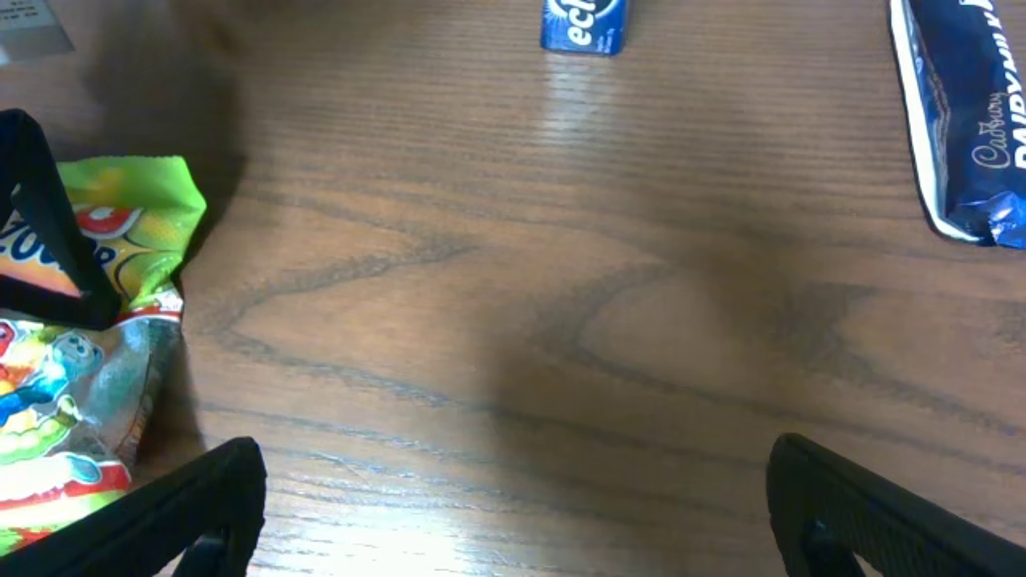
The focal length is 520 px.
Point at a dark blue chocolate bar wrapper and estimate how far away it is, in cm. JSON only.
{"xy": [953, 50], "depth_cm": 21.4}
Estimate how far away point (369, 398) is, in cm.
19.7
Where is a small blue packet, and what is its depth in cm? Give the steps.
Location: (579, 26)
Edge pixels: (542, 28), (624, 28)
Span in the image = 624 - 542 = 82 px
True span ≈ 3.7 cm
Depth = focal length × true span / span in the image = 520 × 3.7 / 82 = 23.5 cm
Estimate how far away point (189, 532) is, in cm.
7.7
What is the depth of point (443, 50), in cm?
25.1
